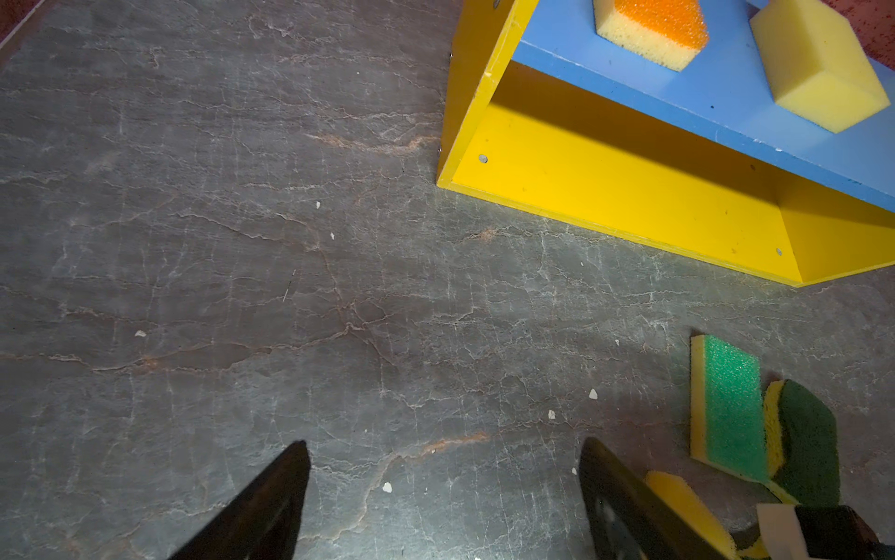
- Camera's-eye view: which sideways move, left or right, would carry the gripper clear of the orange-topped sponge?
1. left
2. right
- 1
- If the camera image were mistakenly flipped horizontally, would the orange-topped sponge appear to the left or right of the gripper?
1. left
2. right
- 1
